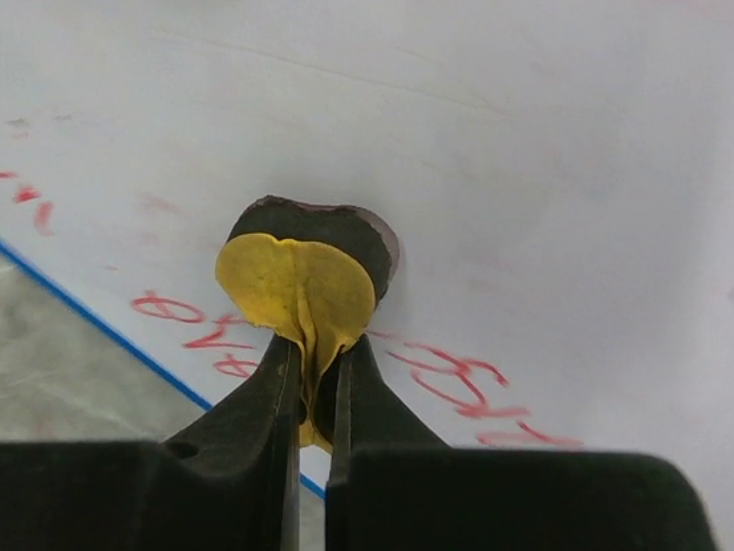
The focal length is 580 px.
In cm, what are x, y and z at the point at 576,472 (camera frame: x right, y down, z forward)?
(1.2, 1.2, 3.4)

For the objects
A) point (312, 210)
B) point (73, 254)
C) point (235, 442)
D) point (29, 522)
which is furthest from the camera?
point (73, 254)

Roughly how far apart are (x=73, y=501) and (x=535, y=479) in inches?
1.05

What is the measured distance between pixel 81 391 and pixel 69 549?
0.219 m

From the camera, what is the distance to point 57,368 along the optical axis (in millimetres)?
221

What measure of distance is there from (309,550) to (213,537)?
15 millimetres

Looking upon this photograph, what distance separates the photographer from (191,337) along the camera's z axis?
0.693ft

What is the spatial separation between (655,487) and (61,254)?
0.703 feet

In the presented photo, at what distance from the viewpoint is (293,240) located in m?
0.111

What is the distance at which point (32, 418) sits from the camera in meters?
0.223

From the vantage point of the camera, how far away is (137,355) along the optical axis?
0.730 feet

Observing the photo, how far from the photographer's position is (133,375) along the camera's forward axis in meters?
0.227

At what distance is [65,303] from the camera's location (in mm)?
215

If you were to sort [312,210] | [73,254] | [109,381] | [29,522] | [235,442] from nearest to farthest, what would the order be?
[29,522] → [235,442] → [312,210] → [73,254] → [109,381]

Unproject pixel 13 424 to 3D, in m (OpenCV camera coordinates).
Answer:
(-0.139, 0.059, 0.222)

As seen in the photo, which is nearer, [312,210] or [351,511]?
[351,511]

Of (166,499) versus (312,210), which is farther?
(312,210)

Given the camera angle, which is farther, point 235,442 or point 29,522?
point 235,442

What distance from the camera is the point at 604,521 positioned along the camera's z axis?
32 mm

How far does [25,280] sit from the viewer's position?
0.692 ft

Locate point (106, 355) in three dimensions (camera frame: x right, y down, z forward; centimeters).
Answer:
(-10.3, 3.1, 22.4)

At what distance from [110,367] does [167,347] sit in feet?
0.096
